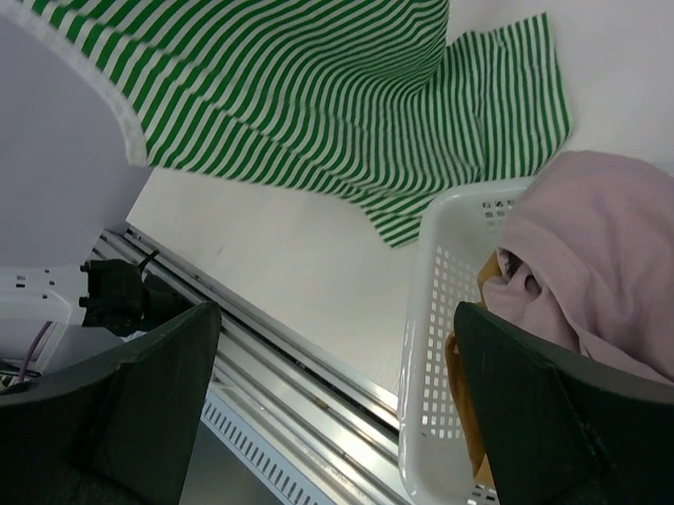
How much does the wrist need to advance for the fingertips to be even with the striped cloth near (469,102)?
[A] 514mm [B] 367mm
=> [B]
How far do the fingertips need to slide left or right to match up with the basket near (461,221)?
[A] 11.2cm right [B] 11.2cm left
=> [A]
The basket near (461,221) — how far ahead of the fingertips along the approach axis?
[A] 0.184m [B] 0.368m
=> [A]
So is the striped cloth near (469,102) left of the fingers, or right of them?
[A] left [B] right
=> [B]
